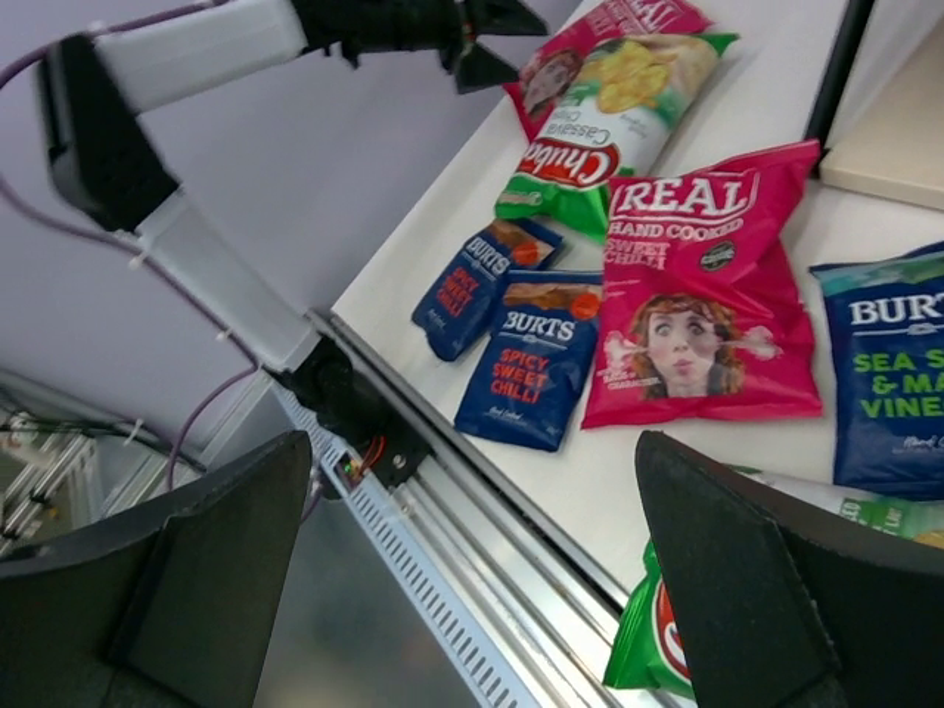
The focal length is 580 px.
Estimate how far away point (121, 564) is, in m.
0.069
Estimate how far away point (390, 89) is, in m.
0.844
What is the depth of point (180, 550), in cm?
8.2
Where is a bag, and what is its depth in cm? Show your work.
Pixel: (705, 331)
Edge pixels: (605, 285), (794, 283)
Size in the image = sqrt((794 - 605)^2 + (285 - 283)^2) = 189 px
True size ≈ 15.4 cm
Distance from the camera = focal length * true size / size in the image = 580 * 15.4 / 189 = 47.3 cm
